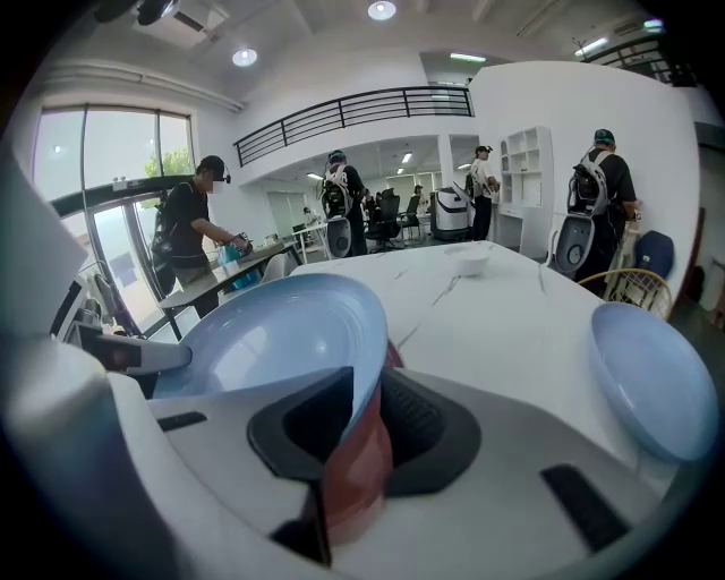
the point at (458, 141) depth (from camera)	122.2in
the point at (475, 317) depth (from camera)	8.7in
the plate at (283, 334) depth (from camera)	6.2in
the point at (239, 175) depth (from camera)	140.6in
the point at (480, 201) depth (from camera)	87.1in
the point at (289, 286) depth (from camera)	7.2in
